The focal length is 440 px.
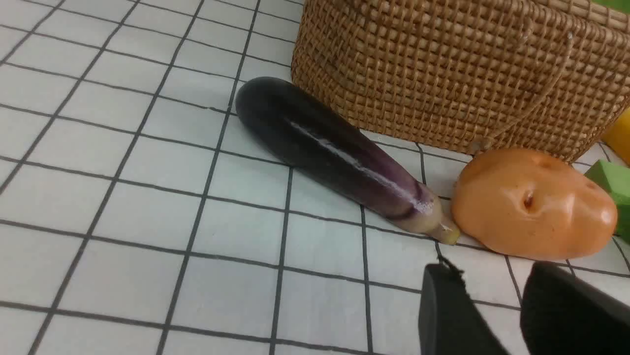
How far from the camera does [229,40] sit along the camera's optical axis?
36.4 centimetres

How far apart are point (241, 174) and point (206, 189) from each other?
2.4 cm

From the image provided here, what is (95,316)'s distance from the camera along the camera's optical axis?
7.45 inches

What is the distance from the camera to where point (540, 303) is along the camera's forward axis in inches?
4.10

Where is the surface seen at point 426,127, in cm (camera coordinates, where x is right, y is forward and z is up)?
(7.9, 32.5, 4.1)

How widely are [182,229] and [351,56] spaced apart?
0.15 metres

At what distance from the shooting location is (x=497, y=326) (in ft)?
0.79

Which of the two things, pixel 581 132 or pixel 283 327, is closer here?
pixel 283 327

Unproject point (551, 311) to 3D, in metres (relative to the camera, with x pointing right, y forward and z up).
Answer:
(0.052, 0.100, -0.029)

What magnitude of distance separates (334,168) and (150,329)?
127mm

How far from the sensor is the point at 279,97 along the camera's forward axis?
268 mm

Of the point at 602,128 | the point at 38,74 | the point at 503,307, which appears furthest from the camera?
the point at 602,128

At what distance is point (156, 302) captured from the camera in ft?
0.66

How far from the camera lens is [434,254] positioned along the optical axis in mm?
264

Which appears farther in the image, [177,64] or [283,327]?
[177,64]

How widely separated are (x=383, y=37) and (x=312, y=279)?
15.6 cm

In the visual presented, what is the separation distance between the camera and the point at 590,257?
0.986ft

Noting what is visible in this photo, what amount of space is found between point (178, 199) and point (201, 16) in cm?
20.6

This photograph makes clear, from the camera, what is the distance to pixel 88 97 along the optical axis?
27.8 centimetres

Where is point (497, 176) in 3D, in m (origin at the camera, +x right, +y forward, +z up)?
(0.100, 0.250, 0.004)

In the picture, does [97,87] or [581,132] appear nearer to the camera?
[97,87]

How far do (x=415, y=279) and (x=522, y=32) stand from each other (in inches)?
6.45

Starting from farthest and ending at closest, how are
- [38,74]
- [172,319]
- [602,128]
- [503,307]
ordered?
[602,128], [38,74], [503,307], [172,319]
